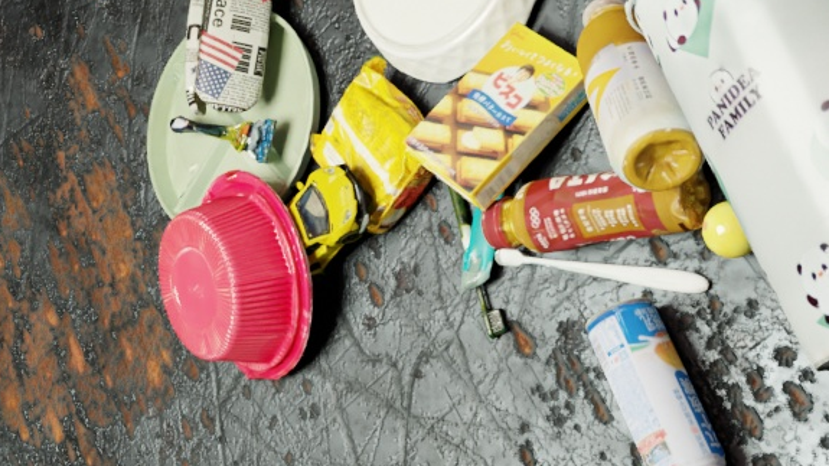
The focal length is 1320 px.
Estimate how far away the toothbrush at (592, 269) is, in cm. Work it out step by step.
Opposite edges: (495, 255), (710, 285)
Real size across the line of sight ≈ 16.5 cm
Apparent size = √((710 - 495)² + (285 - 255)²) = 217 px
Distance from the camera = focal length · real size / apparent size = 1320 · 16.5 / 217 = 100.4 cm
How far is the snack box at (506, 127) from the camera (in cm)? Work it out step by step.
Opposite edges: (563, 48), (441, 180)
Real size across the line of sight ≈ 14.3 cm
Apparent size = √((563 - 441)² + (180 - 48)²) = 180 px
Distance from the camera = focal length · real size / apparent size = 1320 · 14.3 / 180 = 104.9 cm
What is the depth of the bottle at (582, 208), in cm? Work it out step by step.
Opposite edges: (482, 225), (710, 192)
Real size across the line of sight ≈ 17.3 cm
Apparent size = √((710 - 482)² + (225 - 192)²) = 230 px
Distance from the camera = focal length · real size / apparent size = 1320 · 17.3 / 230 = 99.3 cm
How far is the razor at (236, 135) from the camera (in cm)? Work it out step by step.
Opposite edges: (170, 130), (275, 133)
Real size across the line of sight ≈ 10.0 cm
Apparent size = √((275 - 170)² + (133 - 130)²) = 105 px
Distance from the camera = focal length · real size / apparent size = 1320 · 10.0 / 105 = 125.7 cm
